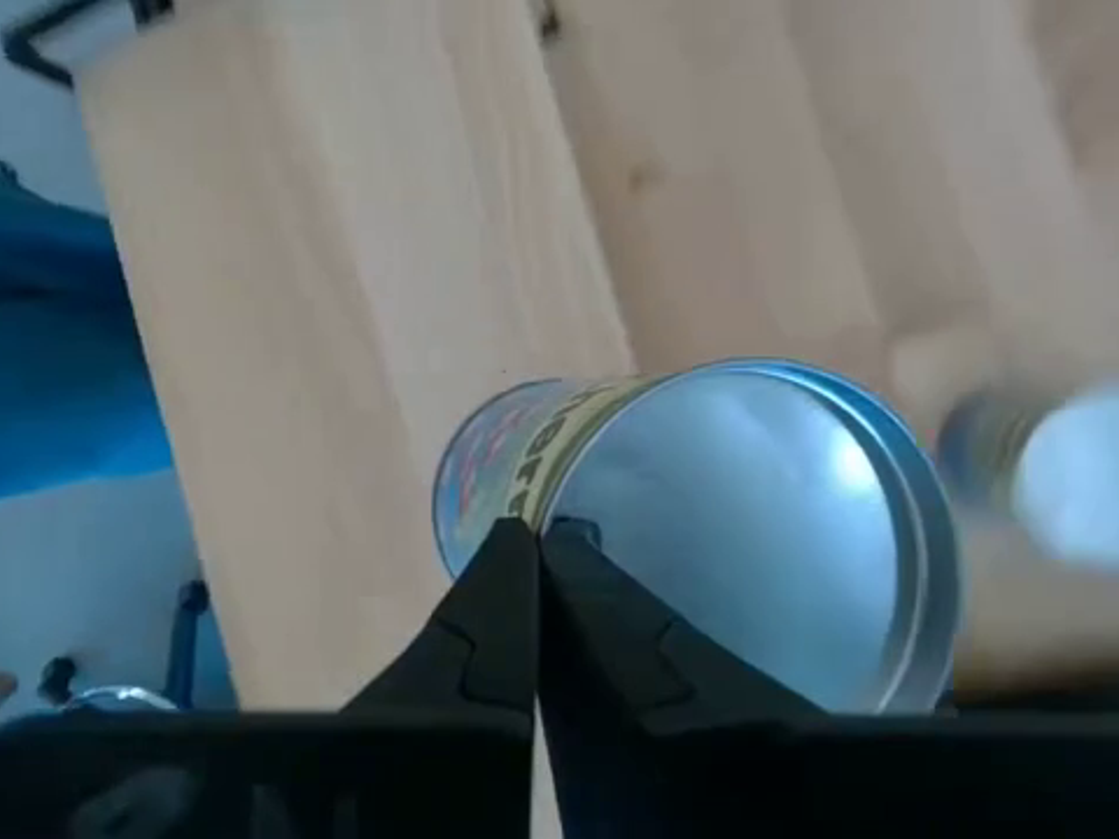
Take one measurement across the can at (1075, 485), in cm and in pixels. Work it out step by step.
Actual span ≈ 6.1 cm
Endpoints: (1075, 392), (1075, 565)
Span in the image = 565 − 392 = 173 px
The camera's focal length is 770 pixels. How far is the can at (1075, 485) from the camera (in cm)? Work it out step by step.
Distance from the camera = focal length × actual span / span in the image = 770 × 6.1 / 173 = 27.2 cm
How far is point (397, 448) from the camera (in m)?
0.29
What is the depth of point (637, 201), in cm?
40.1
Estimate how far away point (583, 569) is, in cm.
8.4
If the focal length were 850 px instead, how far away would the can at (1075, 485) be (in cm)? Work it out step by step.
Distance from the camera = focal length × actual span / span in the image = 850 × 6.1 / 173 = 30.0 cm
